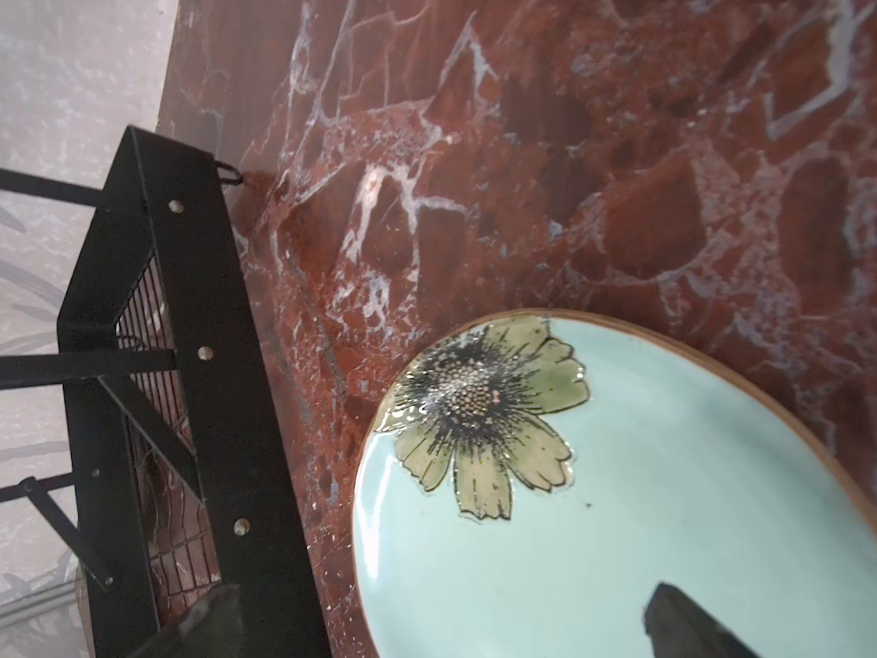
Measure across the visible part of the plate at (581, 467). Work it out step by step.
Actual size ≈ 18.9 cm
Opposite edges: (353, 519), (875, 519)
Size in the image = 875 - 353 = 522 px
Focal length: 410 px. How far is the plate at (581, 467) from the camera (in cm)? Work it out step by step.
Distance = focal length · actual size / size in the image = 410 · 18.9 / 522 = 14.8 cm
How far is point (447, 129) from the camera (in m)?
0.194
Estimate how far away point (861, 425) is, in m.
0.112
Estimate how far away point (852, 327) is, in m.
0.112
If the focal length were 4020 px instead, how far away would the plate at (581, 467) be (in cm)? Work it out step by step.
Distance = focal length · actual size / size in the image = 4020 · 18.9 / 522 = 145.6 cm
